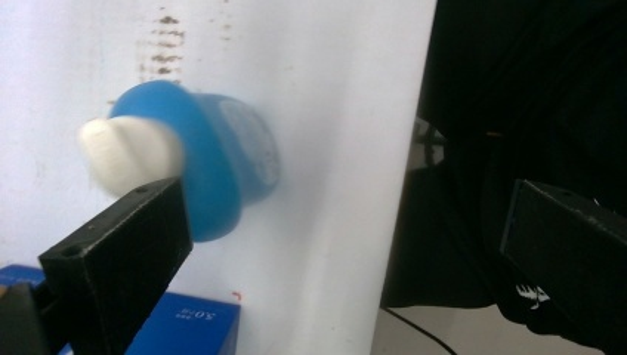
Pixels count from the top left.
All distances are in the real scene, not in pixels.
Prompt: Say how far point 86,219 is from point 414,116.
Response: The distance is about 34.2 cm.

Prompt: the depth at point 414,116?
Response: 30.1 cm.

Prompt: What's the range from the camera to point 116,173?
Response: 11.5 cm.

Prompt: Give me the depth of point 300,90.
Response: 29.9 cm.

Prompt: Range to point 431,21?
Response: Roughly 28.8 cm.

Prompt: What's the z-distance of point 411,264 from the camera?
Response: Around 41.6 cm.

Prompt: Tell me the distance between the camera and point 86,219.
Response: The camera is 32.4 cm from point 86,219.

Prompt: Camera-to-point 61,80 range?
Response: Approximately 30.5 cm.

